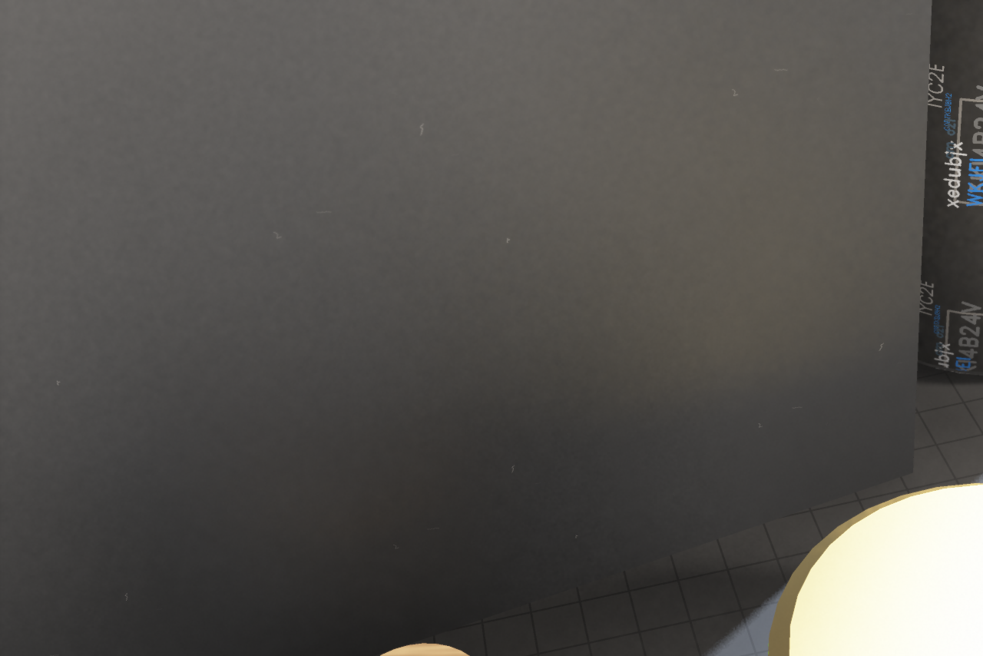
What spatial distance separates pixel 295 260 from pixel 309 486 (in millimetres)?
54

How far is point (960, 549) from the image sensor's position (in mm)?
226

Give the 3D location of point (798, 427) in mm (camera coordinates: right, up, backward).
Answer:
(67, -22, -266)

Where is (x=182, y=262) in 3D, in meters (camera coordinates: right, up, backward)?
(-0.052, 0.011, -0.203)

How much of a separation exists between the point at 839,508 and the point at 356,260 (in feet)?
0.45

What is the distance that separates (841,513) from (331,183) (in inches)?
5.90

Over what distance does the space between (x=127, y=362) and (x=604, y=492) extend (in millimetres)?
106

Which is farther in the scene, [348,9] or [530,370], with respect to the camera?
[530,370]

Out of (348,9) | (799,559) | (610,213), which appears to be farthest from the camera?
(799,559)

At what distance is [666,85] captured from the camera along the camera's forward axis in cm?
20.6

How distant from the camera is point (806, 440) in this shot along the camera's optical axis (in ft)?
0.89

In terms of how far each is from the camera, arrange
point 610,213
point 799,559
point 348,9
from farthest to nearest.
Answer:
point 799,559
point 610,213
point 348,9

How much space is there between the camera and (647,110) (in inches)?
8.21

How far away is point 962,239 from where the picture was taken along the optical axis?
27.6 centimetres

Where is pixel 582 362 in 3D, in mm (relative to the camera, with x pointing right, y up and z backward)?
(18, -7, -239)

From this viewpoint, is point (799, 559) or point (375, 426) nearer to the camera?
point (375, 426)

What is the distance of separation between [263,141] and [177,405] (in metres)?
0.06

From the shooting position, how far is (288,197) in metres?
0.20

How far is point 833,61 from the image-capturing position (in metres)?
0.21

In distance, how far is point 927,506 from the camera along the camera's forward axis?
23.5 centimetres

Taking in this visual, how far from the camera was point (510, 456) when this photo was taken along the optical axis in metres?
0.25

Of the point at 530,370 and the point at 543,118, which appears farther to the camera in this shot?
the point at 530,370

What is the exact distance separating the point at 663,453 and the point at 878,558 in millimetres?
51
